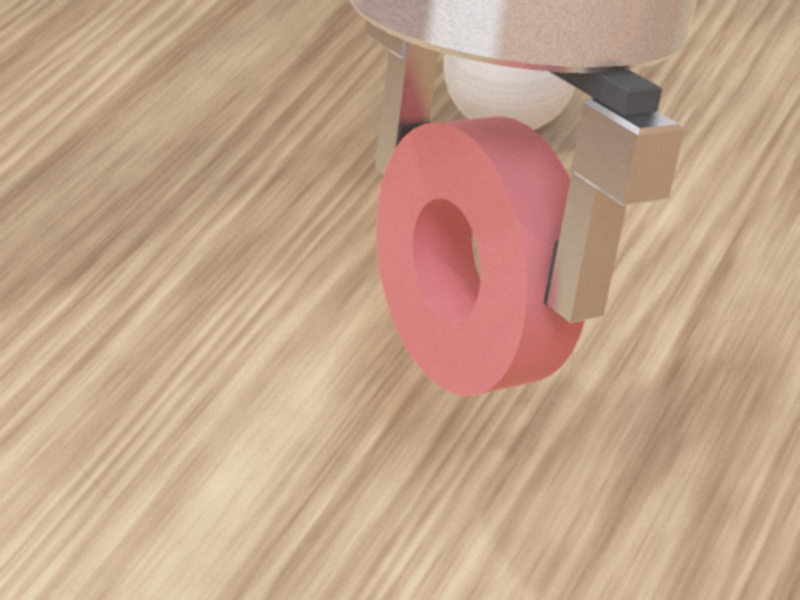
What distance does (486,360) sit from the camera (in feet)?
1.166

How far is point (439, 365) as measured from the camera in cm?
37.5

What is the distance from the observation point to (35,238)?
0.554 meters

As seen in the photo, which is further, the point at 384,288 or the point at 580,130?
the point at 384,288

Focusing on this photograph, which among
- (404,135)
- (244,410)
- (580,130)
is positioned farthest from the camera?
(244,410)

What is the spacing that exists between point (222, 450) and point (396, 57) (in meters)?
0.161

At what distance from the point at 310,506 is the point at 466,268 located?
114mm

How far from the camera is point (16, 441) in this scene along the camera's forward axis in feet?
1.578

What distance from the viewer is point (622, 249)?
1.783ft

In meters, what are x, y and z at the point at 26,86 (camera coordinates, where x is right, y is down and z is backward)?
(-0.163, -0.093, -0.626)

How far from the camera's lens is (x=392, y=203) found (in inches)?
15.10

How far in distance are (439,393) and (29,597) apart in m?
0.150

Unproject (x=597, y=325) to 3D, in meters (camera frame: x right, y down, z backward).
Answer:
(0.071, 0.009, -0.515)

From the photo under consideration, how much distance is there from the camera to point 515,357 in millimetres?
345

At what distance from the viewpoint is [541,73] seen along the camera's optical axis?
558 mm

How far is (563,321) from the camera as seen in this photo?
34.6cm

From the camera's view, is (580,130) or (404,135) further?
(404,135)

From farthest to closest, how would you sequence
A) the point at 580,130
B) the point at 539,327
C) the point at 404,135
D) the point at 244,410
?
the point at 244,410 → the point at 404,135 → the point at 539,327 → the point at 580,130

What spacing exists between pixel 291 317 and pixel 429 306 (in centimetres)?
15.3

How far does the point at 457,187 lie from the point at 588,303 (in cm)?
4.7

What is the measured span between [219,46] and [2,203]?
13.2 cm

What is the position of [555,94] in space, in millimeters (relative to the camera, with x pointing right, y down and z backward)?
(61, -81, -566)
